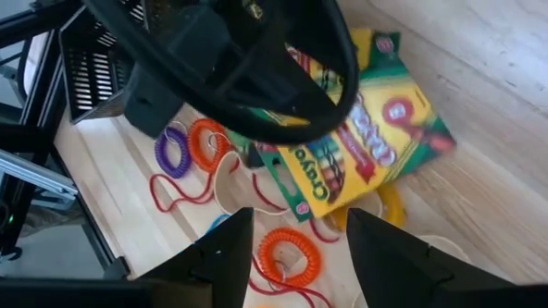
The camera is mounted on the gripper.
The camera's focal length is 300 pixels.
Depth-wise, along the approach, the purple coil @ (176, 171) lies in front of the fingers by 19.5 centimeters.
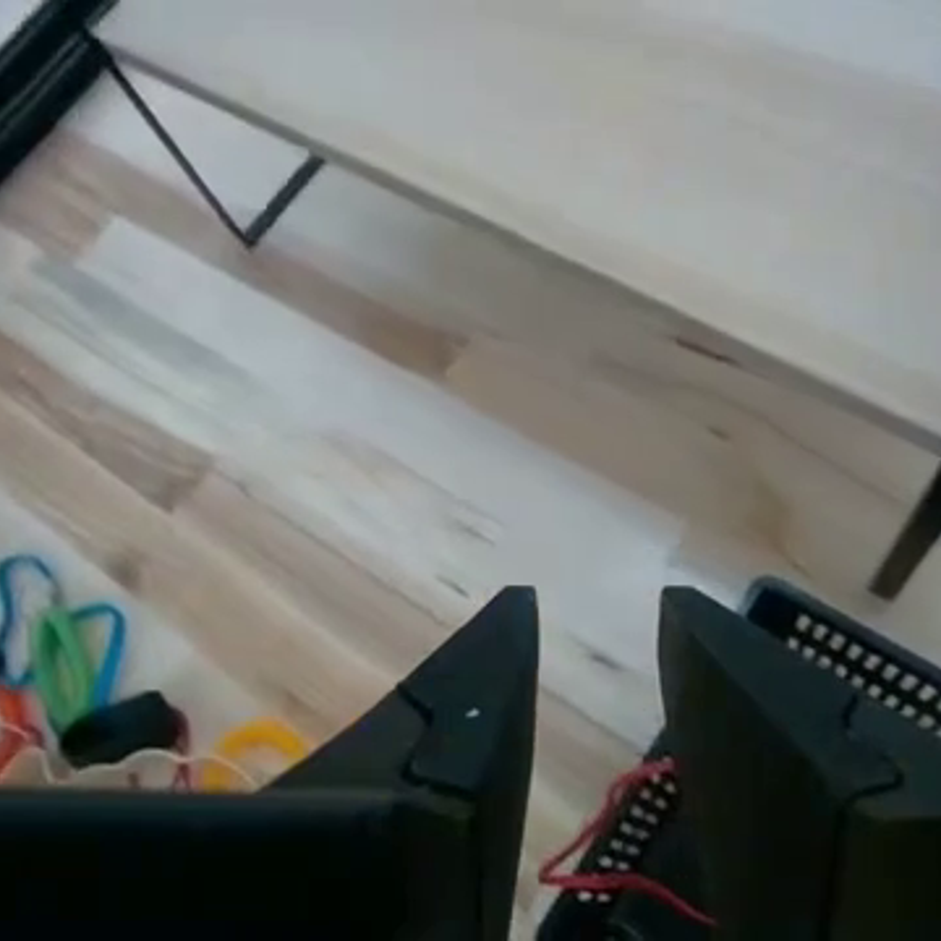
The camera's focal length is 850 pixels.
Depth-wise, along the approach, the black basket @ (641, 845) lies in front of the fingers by 15.9 centimeters.
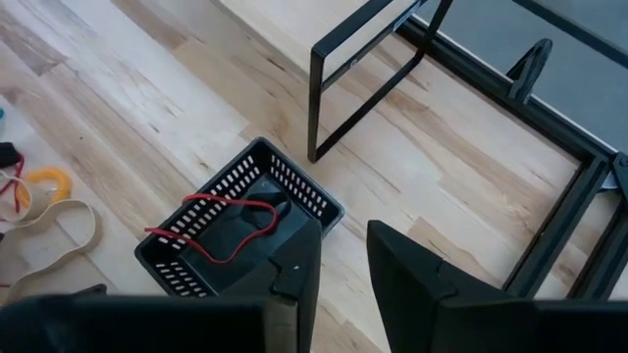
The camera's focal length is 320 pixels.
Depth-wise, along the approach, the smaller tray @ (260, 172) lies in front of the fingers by 22.8 centimeters.
